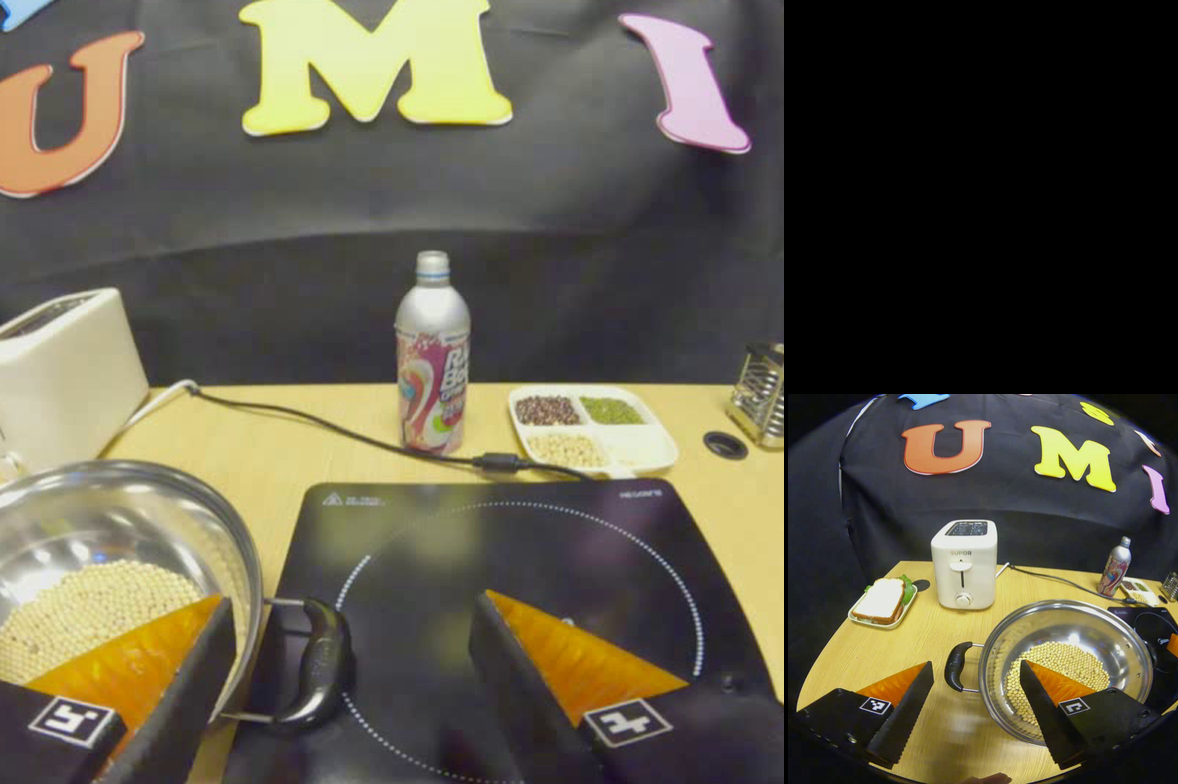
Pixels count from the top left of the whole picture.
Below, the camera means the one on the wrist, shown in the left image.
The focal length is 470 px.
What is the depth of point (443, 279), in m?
0.36
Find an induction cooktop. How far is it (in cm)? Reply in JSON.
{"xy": [523, 576], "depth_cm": 24.5}
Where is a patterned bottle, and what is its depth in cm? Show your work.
Pixel: (433, 353)
Endpoints: (396, 353), (469, 353)
Span in the image = 469 − 396 = 73 px
Real span ≈ 6.2 cm
Distance from the camera = focal length × real span ÷ span in the image = 470 × 6.2 ÷ 73 = 39.9 cm
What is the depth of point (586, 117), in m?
0.43
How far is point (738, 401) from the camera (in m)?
0.41
